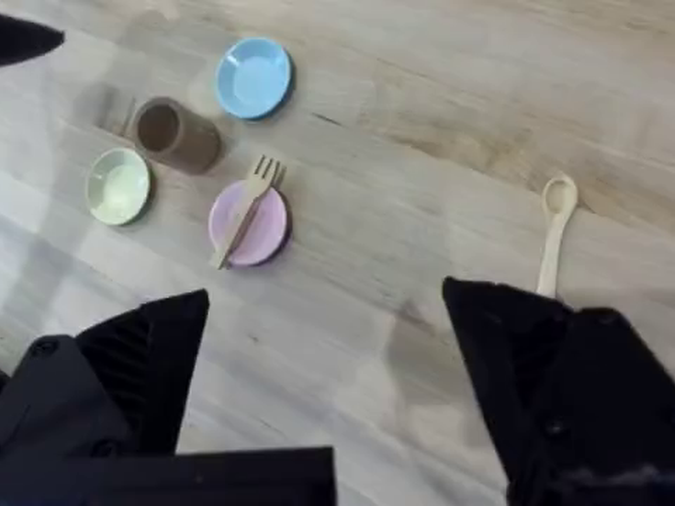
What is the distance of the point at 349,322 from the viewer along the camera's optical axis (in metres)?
0.444

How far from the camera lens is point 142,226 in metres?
0.516

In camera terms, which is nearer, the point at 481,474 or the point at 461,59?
the point at 481,474

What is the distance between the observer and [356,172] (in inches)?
17.87

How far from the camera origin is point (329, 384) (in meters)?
0.445

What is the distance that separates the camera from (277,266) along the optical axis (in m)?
0.468

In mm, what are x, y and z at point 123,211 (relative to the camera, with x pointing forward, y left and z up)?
(518, 219, 42)

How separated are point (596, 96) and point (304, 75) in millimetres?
247

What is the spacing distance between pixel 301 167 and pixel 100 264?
0.239 m

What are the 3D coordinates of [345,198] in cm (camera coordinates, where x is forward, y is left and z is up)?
(45.5, -0.7, 4.8)

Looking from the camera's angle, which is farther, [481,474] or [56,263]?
[56,263]

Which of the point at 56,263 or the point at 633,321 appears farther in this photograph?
the point at 56,263

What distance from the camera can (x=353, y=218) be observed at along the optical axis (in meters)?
0.451

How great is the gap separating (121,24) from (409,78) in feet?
1.074

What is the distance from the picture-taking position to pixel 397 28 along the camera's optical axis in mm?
454

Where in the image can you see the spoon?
(556, 231)

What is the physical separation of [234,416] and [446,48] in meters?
0.376

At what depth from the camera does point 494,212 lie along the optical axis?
41.7 centimetres
